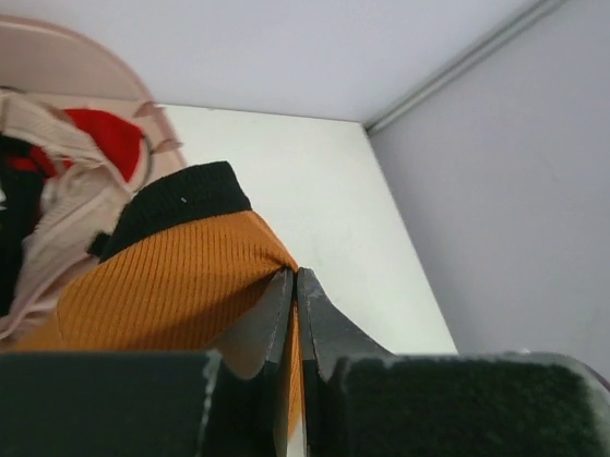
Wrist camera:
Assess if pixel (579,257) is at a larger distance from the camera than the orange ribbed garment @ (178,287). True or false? true
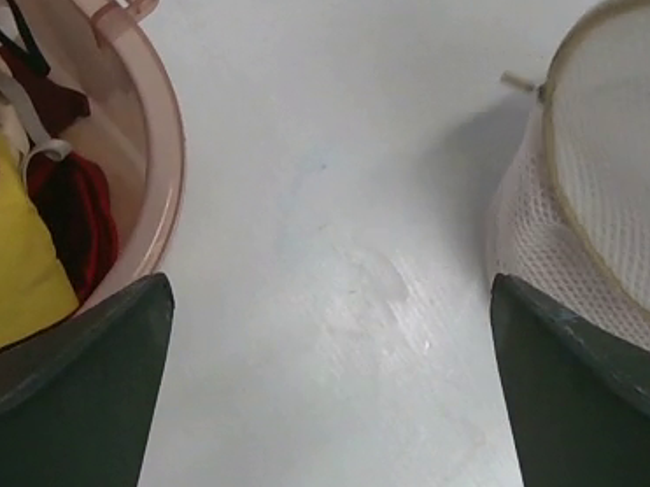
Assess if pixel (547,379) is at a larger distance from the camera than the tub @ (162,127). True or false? false
